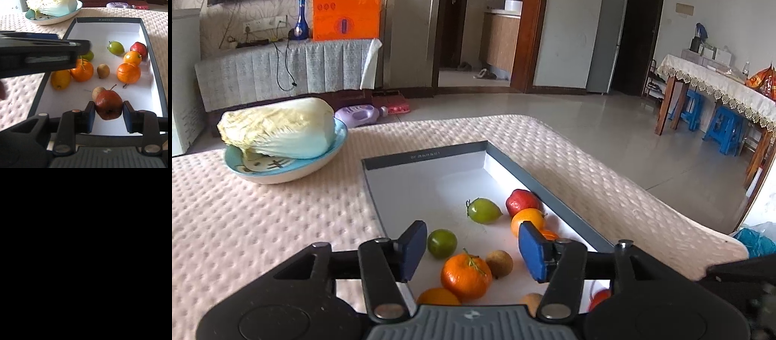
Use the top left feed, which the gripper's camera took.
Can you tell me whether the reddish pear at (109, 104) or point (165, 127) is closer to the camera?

point (165, 127)

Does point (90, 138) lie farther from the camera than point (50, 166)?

Yes

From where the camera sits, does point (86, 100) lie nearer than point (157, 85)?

No

